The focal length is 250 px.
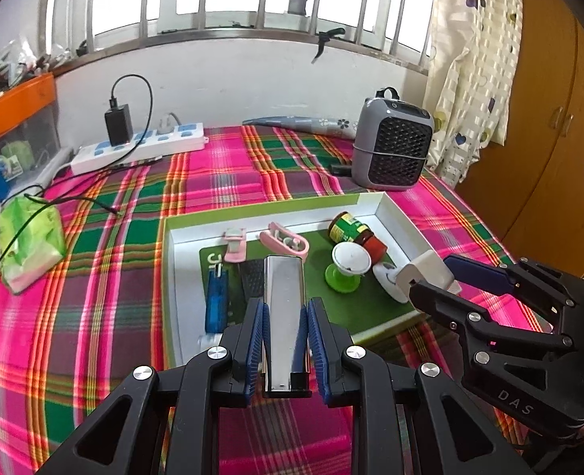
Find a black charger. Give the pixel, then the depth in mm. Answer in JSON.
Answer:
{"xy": [117, 123], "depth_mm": 298}

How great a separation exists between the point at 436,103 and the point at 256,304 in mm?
723

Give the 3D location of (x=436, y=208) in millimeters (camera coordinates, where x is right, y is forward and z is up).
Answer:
(228, 339, 47)

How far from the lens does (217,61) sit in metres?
0.447

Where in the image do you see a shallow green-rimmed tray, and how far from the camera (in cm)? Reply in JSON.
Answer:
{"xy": [399, 220], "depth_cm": 25.4}

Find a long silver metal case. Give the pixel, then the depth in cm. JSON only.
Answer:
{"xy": [283, 298], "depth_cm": 12.2}

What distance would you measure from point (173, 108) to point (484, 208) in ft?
3.841

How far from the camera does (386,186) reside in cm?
32.8

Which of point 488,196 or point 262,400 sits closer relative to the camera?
point 262,400

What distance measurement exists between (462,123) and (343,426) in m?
0.963

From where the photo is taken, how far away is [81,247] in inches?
7.81

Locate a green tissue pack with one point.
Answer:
(29, 242)

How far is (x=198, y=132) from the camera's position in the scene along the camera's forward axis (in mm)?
366

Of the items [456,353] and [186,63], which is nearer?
[456,353]

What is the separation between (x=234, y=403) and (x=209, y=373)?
12 mm

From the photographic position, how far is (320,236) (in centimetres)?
25.3

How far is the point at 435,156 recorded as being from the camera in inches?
22.96

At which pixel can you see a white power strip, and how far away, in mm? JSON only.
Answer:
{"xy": [139, 147], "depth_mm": 325}

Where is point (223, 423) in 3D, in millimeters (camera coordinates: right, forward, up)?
(-43, 122, -120)

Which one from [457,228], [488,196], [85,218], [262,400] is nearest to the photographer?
[262,400]

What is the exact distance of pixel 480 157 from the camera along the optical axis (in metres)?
0.769

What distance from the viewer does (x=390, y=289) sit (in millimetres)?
193
